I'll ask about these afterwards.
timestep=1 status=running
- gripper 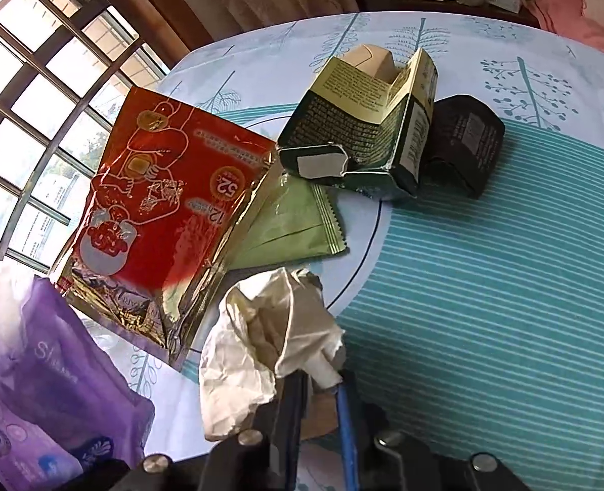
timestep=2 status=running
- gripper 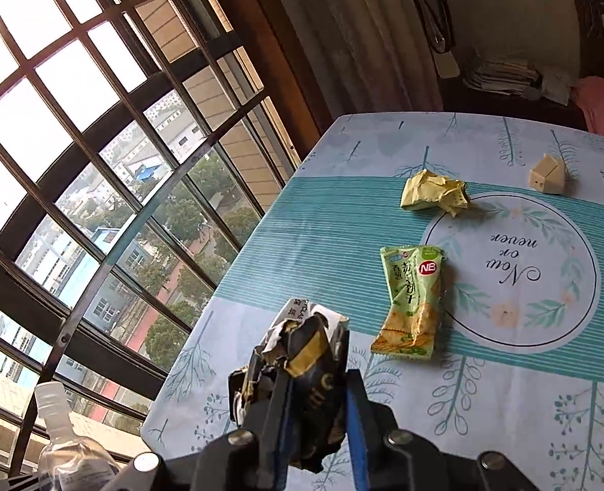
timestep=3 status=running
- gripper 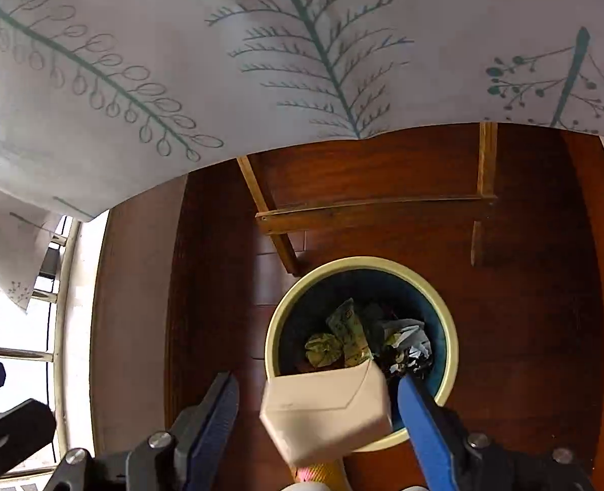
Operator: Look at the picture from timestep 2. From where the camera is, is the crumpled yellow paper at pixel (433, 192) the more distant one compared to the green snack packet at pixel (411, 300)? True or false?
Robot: True
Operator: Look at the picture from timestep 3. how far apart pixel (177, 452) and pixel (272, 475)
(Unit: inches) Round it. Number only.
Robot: 26
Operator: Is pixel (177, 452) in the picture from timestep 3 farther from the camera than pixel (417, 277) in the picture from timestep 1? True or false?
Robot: False
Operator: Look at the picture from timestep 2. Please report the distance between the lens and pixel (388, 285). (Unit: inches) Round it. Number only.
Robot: 11
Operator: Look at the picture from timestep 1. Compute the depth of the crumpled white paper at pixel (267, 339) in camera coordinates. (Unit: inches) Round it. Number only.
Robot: 4
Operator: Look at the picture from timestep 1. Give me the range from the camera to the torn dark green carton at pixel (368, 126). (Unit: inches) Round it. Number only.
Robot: 7
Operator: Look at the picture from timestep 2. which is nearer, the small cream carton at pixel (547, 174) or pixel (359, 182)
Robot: small cream carton at pixel (547, 174)
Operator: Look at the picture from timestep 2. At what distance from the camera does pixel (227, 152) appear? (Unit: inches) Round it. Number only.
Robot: 27
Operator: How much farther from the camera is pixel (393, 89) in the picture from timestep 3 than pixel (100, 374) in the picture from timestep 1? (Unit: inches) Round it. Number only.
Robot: 1
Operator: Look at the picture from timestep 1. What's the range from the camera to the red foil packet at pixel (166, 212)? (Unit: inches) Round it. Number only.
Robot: 6
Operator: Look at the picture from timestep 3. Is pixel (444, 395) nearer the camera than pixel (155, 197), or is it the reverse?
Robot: pixel (444, 395)
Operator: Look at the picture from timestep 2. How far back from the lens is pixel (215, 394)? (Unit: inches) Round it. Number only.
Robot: 11
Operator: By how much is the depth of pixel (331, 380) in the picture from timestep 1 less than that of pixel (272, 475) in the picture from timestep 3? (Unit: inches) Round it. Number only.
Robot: 18
